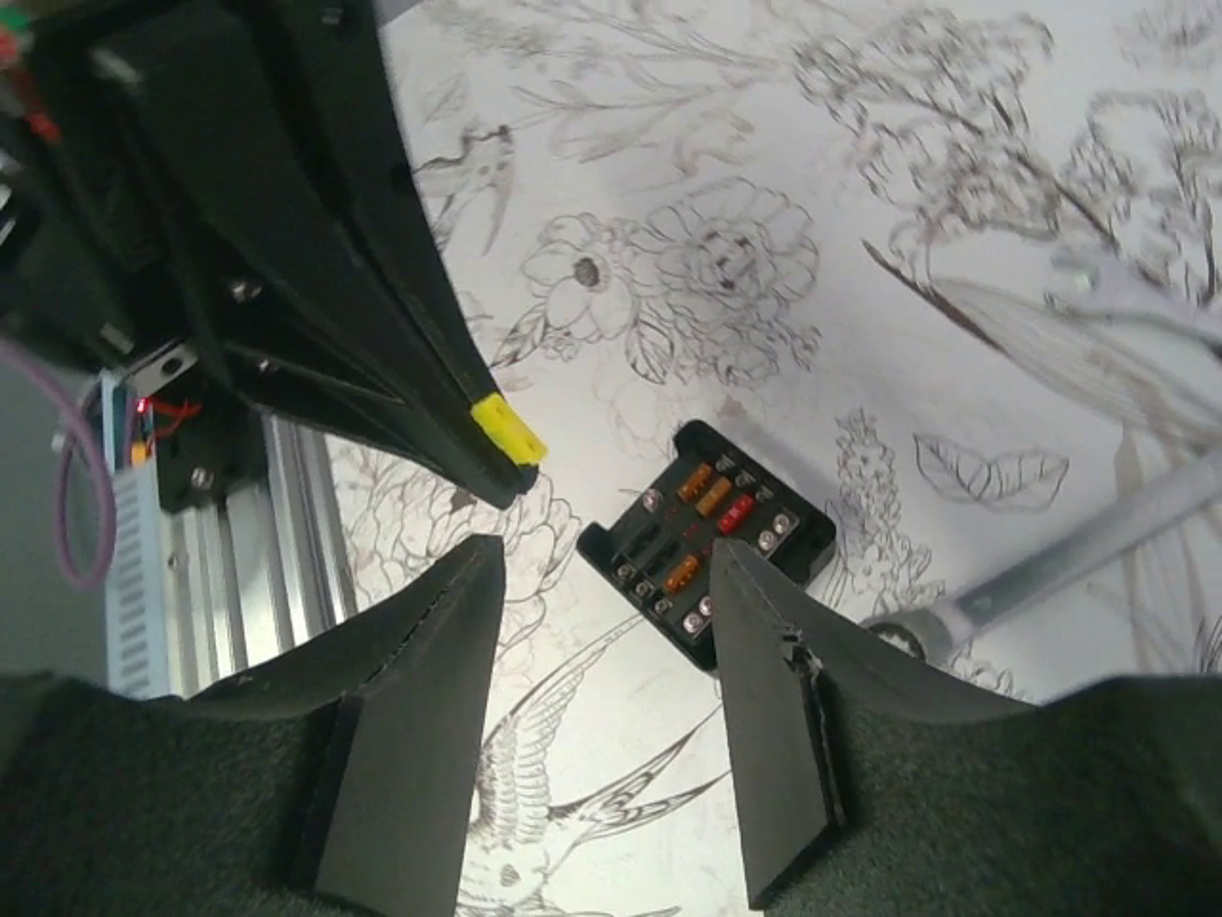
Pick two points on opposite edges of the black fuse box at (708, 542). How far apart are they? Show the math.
True size ≈ 8.7 cm
Endpoints: (641, 614), (773, 476)
Size in pixels = √((773 - 641)² + (614 - 476)²) = 191 px
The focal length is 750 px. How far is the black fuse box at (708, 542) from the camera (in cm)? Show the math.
Distance = focal length × true size / size in pixels = 750 × 8.7 / 191 = 34.2 cm
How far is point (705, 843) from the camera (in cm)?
31.8
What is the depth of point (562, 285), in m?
0.452
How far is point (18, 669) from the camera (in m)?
0.444
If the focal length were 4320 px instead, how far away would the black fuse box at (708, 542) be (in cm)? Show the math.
Distance = focal length × true size / size in pixels = 4320 × 8.7 / 191 = 196.8 cm
